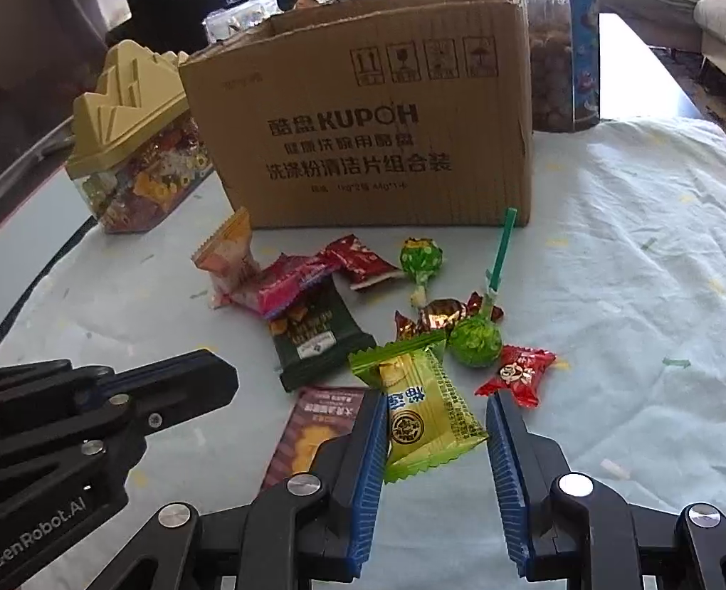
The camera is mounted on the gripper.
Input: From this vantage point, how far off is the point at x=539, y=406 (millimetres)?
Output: I'd estimate 182 mm.
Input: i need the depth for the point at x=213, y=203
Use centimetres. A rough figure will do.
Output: The camera is 41 cm from the point at x=213, y=203.
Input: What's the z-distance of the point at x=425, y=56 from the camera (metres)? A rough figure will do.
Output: I'd say 0.21 m.
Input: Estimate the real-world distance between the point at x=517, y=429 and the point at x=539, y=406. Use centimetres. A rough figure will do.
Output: The distance is about 10 cm.
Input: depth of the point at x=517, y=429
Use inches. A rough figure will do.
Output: The point at x=517, y=429 sits about 4 in away.
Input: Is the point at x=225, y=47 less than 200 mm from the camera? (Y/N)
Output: N
